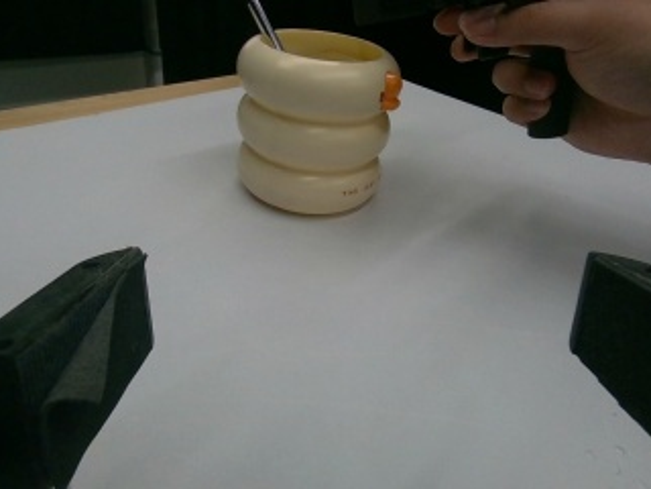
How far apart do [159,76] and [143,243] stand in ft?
5.342

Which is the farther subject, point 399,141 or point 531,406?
point 399,141

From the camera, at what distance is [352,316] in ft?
0.753

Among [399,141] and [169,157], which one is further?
[399,141]

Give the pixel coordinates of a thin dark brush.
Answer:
(263, 23)

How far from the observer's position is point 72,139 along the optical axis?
34.9 centimetres

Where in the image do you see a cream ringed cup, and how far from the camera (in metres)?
(314, 131), 0.259 metres

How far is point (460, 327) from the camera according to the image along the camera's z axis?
23.4cm

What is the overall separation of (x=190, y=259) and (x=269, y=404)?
0.103 meters

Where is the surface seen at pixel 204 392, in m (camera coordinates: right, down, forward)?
(-0.050, 0.061, 0.182)

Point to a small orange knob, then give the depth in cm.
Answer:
(389, 90), 25.9 cm

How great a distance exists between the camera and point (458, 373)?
0.208m

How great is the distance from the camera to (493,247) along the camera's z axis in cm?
30.0

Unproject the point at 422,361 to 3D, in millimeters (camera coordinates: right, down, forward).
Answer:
(46, 56, 211)

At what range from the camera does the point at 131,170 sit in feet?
1.054

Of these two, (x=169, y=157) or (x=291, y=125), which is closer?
(x=291, y=125)

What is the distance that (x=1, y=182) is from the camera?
0.940ft

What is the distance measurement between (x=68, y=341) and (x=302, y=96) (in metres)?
0.207

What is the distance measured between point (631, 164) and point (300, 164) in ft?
1.262

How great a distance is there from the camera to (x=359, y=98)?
25.0cm
